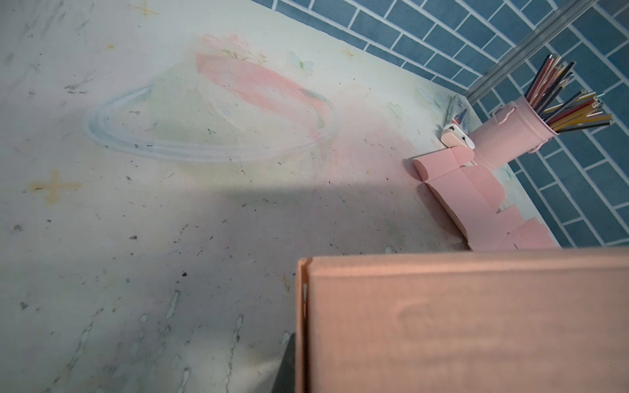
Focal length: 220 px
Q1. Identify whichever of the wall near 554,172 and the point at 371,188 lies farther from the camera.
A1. I'd go with the wall near 554,172.

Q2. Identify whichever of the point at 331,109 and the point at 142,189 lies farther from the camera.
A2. I'd go with the point at 331,109.

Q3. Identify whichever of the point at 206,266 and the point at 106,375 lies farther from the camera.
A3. I'd go with the point at 206,266.

